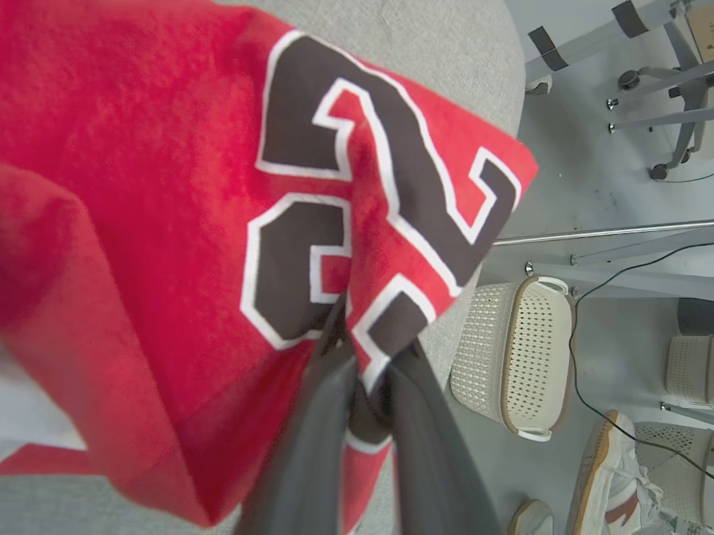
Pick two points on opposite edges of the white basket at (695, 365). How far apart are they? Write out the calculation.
Real size ≈ 34.3 cm
Opposite edges: (692, 400), (698, 336)
Size in the image = √((698 - 692)² + (400 - 336)²) = 64 px
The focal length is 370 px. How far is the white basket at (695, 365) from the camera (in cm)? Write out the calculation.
Depth = focal length · real size / size in the image = 370 · 34.3 / 64 = 198.3 cm
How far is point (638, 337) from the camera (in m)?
1.755
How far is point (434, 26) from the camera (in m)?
0.245
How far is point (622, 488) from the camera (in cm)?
75.4
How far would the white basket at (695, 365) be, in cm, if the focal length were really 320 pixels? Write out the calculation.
Depth = focal length · real size / size in the image = 320 · 34.3 / 64 = 171.5 cm
